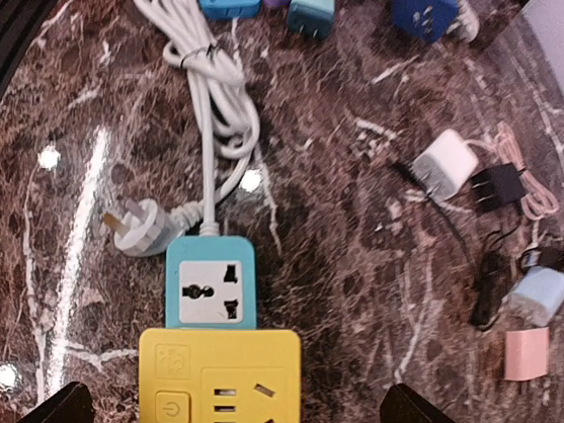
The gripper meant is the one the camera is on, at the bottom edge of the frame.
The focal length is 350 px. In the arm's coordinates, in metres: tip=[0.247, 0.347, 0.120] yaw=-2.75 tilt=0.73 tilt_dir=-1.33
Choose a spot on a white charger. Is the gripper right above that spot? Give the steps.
White charger: pixel (446, 165)
Spot straight below the gripper: (216, 367)
Gap right in the picture ≈ 0.173 m
Gap up in the picture ≈ 0.136 m
Picture right, in the arm's axes = (cos(yaw), sin(yaw)) = (cos(-2.75), sin(-2.75)) = (-0.924, -0.382)
Picture up, in the arm's axes = (-sin(yaw), cos(yaw)) = (0.382, -0.924)
Move = gap right · picture right + gap up · picture up = 0.173 · (-0.924, -0.382) + 0.136 · (0.382, -0.924) = (-0.108, -0.192) m
New position = tip + move = (0.247, 0.347) + (-0.108, -0.192) = (0.139, 0.155) m
Distance to move = √((-0.108)² + (-0.192)²) = 0.220 m
Lined up (within 0.02 m)? 0.220 ≥ 0.02, so no
